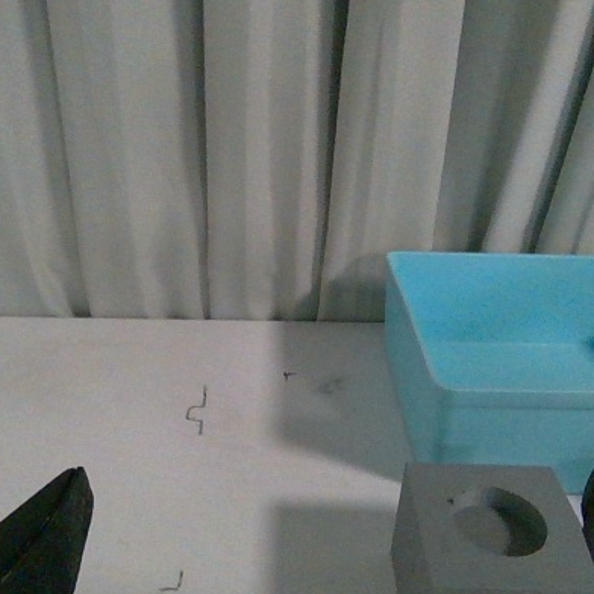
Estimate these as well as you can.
Q: what correction lines the end effector up with the round-hole cube @ (493, 587)? horizontal and vertical
No need to be exact.
A: right by 10cm, then down by 18cm
Q: Tell me how much farther the gripper must advance to line up with the round-hole cube @ (493, 587). No need to be exact.
A: approximately 12cm
